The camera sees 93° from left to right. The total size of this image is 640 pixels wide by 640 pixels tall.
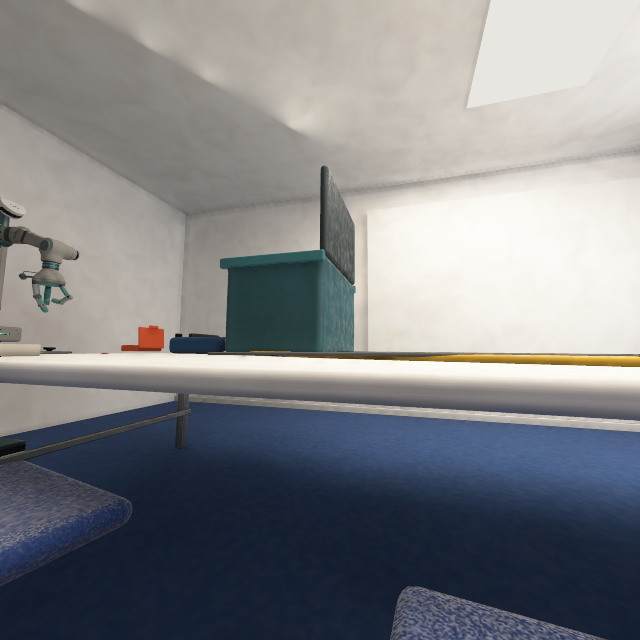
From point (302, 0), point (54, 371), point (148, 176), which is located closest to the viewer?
point (54, 371)

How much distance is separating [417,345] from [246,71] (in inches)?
124.69

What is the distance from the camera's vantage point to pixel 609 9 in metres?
1.956

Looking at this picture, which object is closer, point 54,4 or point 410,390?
point 410,390

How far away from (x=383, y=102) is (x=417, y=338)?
2465 millimetres

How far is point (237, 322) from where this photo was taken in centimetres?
170.6

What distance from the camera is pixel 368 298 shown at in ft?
12.898

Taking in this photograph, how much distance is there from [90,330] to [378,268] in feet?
11.518

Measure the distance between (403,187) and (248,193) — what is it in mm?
2140

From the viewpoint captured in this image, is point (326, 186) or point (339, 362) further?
point (326, 186)

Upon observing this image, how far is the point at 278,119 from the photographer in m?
2.925

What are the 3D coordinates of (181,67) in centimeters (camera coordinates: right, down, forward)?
(-109.1, -198.9, 239.4)

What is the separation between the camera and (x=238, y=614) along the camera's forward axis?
0.913 meters

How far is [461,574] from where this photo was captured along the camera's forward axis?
1085 millimetres

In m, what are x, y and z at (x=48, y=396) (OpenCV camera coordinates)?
(-2.747, 0.774, 3.075)

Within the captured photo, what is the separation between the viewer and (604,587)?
103.1cm

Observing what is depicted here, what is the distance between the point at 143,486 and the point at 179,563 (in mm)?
806

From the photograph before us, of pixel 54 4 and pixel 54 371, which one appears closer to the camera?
pixel 54 371

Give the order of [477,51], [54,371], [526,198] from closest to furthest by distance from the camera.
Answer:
[54,371] → [477,51] → [526,198]

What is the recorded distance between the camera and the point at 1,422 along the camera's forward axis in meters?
2.720

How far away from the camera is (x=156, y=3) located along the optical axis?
6.405 feet

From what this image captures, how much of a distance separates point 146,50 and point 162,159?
141.6 centimetres

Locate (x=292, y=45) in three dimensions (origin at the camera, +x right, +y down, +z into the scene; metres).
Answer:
(-0.200, -1.999, 2.213)
